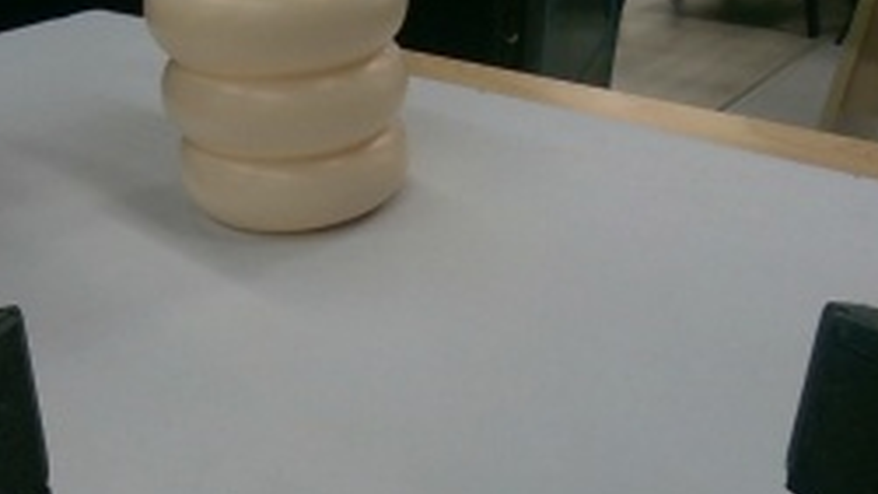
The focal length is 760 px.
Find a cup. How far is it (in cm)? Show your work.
Pixel: (281, 92)
Edges: (167, 105), (405, 67)
Apparent size = √((405 - 167)² + (105 - 67)²) = 241 px
True size ≈ 9.6 cm
Distance = focal length · true size / apparent size = 760 · 9.6 / 241 = 30.3 cm
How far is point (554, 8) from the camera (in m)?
1.57
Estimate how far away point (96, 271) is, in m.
0.30
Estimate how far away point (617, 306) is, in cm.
26.4
